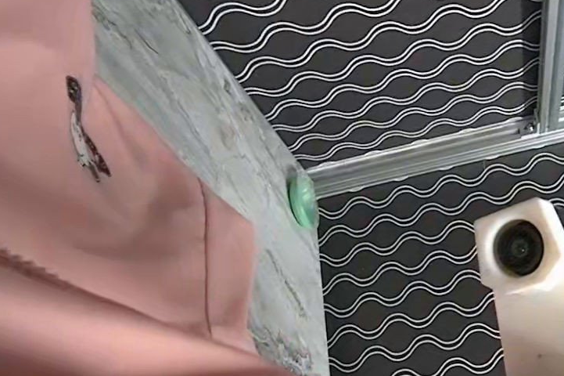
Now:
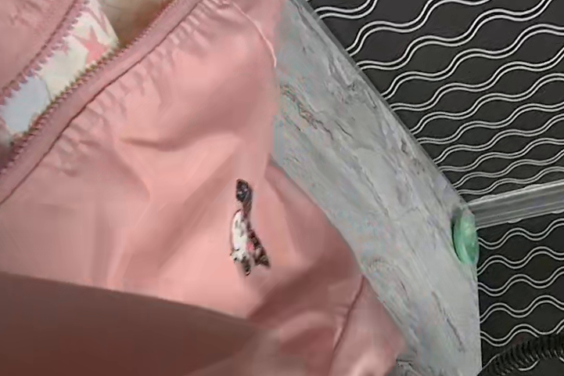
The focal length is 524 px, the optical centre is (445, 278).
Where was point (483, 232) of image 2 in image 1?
[324, 201]
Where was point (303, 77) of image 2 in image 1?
out of view
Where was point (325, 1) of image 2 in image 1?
out of view
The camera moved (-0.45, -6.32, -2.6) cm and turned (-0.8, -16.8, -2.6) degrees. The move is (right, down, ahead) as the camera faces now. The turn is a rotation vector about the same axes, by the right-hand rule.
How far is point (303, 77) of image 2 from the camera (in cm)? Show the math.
Same point in image 1: out of view, so can't triangulate
Depth by eye ~ 46.3 cm
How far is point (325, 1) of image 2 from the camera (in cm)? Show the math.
Same point in image 1: out of view, so can't triangulate
Depth by eye ~ 53.2 cm
